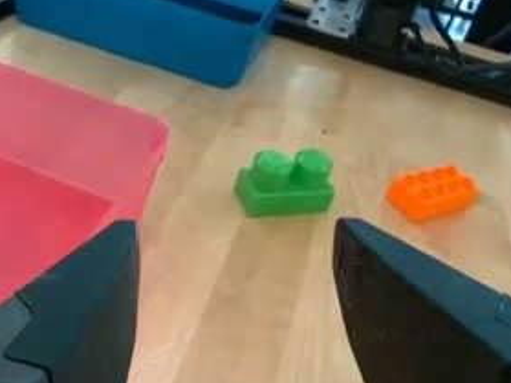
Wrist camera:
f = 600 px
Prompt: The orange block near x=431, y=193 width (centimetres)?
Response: approximately 3.6 cm

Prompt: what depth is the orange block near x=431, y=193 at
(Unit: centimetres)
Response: approximately 43.5 cm

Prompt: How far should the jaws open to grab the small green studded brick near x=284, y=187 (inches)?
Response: approximately 1.6 in

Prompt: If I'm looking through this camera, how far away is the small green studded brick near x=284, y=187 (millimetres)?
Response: approximately 410 mm

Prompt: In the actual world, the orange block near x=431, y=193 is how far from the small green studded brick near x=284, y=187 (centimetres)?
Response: approximately 11.5 cm

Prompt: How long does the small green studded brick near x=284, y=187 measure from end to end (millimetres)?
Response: approximately 64 mm

